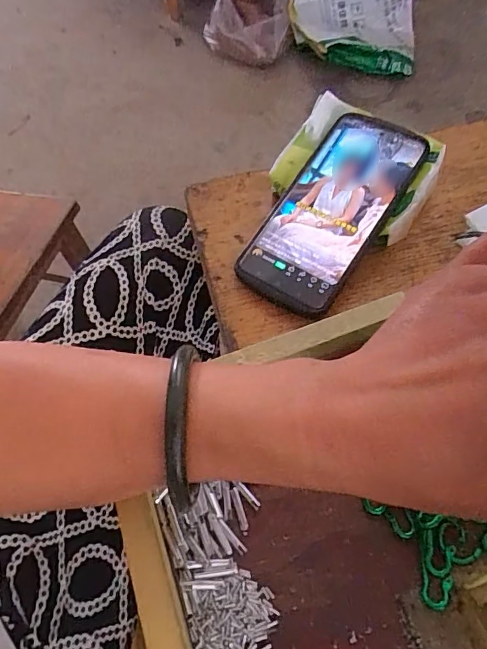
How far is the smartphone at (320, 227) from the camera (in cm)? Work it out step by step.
Edges: (389, 122), (271, 301)
True size parallel to the image plane ≈ 16.3 cm
Size in the image = √((389 − 271)² + (301 − 122)²) = 214 px
Focal length ≈ 470 px
Distance = focal length × true size ÷ size in the image = 470 × 16.3 ÷ 214 = 35.8 cm
